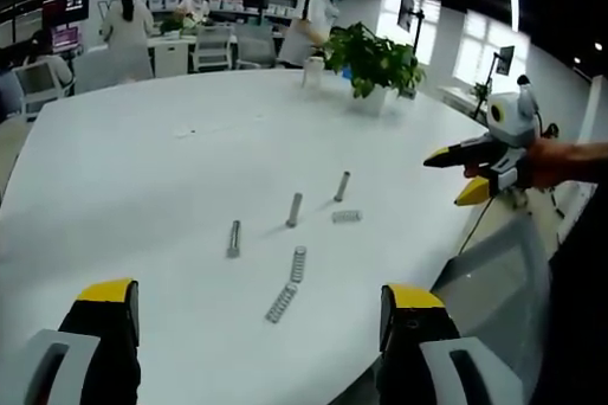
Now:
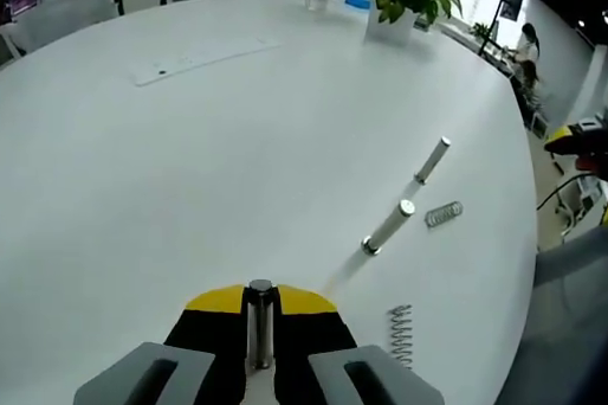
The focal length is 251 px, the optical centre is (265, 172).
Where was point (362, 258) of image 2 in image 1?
[282, 228]
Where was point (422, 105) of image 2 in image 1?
[365, 159]
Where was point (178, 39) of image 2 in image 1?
[203, 108]
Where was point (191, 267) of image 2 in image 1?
[200, 219]
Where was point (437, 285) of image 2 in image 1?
[331, 249]
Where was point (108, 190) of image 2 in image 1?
[161, 186]
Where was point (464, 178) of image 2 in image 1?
[379, 202]
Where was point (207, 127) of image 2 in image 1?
[217, 165]
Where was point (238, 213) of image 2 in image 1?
[226, 202]
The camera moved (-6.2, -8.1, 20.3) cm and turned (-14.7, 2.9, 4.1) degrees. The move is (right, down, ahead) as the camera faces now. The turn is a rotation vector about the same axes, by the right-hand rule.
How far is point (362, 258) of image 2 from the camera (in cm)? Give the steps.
Same point in image 1: (282, 228)
Lens distortion: too large to triangulate
Depth by eye ≈ 17.6 cm
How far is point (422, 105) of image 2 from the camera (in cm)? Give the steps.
Same point in image 1: (365, 159)
Lens distortion: too large to triangulate
Depth by eye ≈ 35.8 cm
